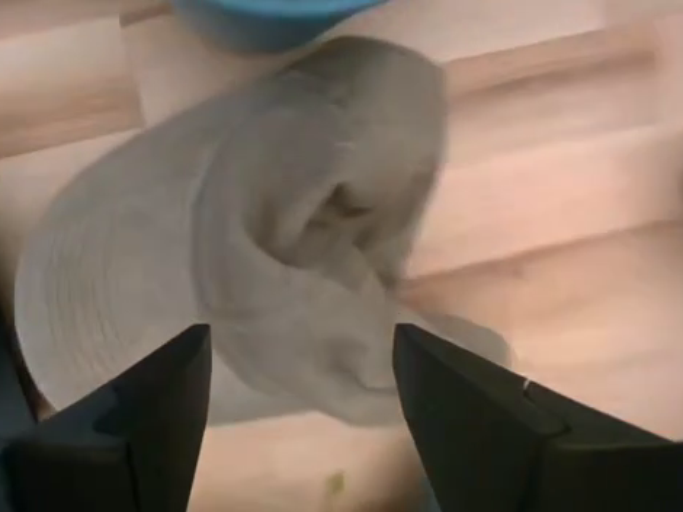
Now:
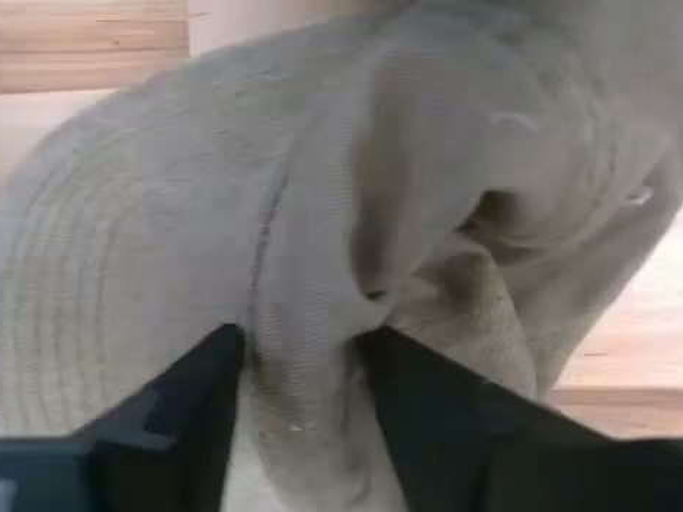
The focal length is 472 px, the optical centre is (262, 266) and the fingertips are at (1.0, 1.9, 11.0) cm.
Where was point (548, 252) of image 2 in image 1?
[377, 206]
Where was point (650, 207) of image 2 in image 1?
[428, 171]
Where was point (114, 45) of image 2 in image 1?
[85, 111]
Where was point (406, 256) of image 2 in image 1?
[291, 229]
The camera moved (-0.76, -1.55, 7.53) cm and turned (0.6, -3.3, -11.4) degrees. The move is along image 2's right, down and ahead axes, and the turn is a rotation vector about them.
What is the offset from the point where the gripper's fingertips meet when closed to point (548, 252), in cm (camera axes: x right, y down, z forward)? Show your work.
In image 1: (377, 206)
Lens distortion: small
With the camera's turn undone = (377, 206) rotated by (-0.6, 3.3, 11.4) degrees = (415, 237)
Disparity in x = 415 − 548 = -133 px
Pixels from centre = 415 − 262 = 153 px
Depth = (focal length × move right − pixels from centre × move ahead) ÷ disparity = (472 × (-0.76) − 153 × 7.53) ÷ (-133) = (-358.72 − 1152.09) ÷ (-133) = -1510.81 ÷ (-133) = 11.4 cm
Right of the camera = (x − centre x) × depth ÷ focal length = (548 − 262) × 11.4 ÷ 472 = 6.9 cm
Down from the camera = (y − centre y) × depth ÷ focal length = (252 − 266) × 11.4 ÷ 472 = -0.3 cm
From the fingertips = (right, down, depth) − fingertips = (6.9, -0.3, 11.4) − (1.0, 1.9, 11.0) = (5.9, -2.2, 0.4) cm
Between the fingers? no
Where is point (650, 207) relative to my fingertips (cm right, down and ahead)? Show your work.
In image 1: (428, 171)
Lens distortion: small
With the camera's turn undone = (428, 171) rotated by (-0.6, 3.3, 11.4) degrees = (474, 212)
Disparity in x = 474 − 650 = -176 px
Pixels from centre = 474 − 262 = 212 px
Depth = (focal length × move right − pixels from centre × move ahead) ÷ disparity = (472 × (-0.76) − 212 × 7.53) ÷ (-176) = (-358.72 − 1596.36) ÷ (-176) = -1955.08 ÷ (-176) = 11.1 cm
Right of the camera ≈ 9.3 cm
Down from the camera ≈ -1.4 cm
From the fingertips = (right, down, depth) − fingertips = (9.3, -1.4, 11.1) − (1.0, 1.9, 11.0) = (8.3, -3.3, 0.1) cm
Between the fingers? no
